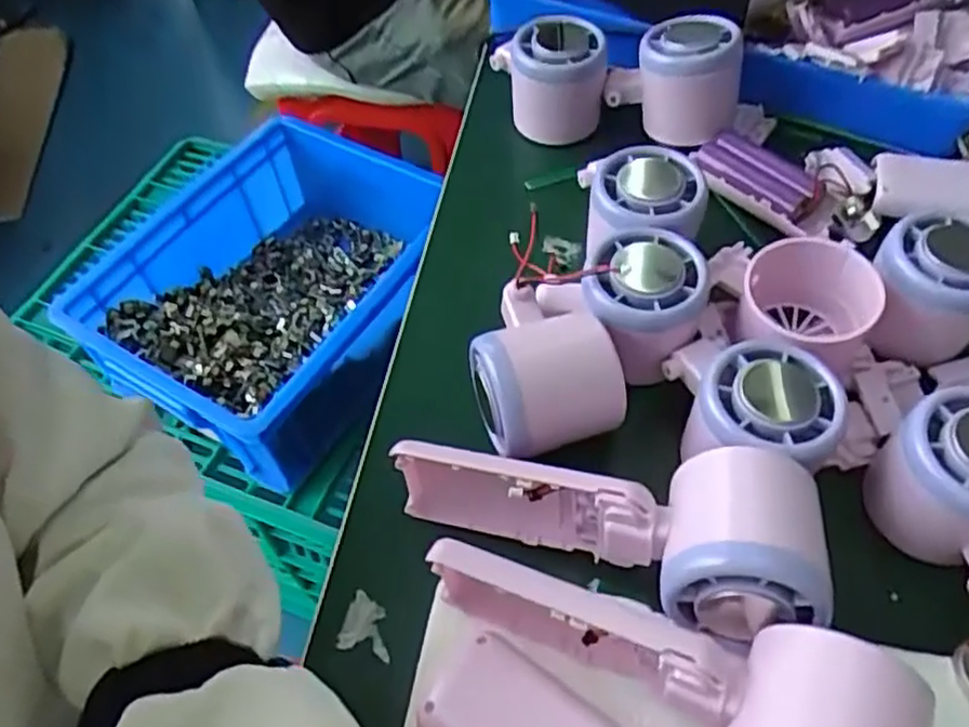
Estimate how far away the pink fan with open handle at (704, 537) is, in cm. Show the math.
Opposite edges: (403, 509), (822, 517)
Actual size ~ 16.4 cm
Size in the image = sqrt((822 - 403)**2 + (517 - 509)**2) = 419 px
Focal length ~ 740 px
Distance = focal length * actual size / size in the image = 740 * 16.4 / 419 = 29.0 cm
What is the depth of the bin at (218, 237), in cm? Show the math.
Opposite edges: (440, 177), (246, 473)
Actual size ~ 36.5 cm
Size in the image = sqrt((440 - 246)**2 + (473 - 177)**2) = 354 px
Distance = focal length * actual size / size in the image = 740 * 36.5 / 354 = 76.3 cm
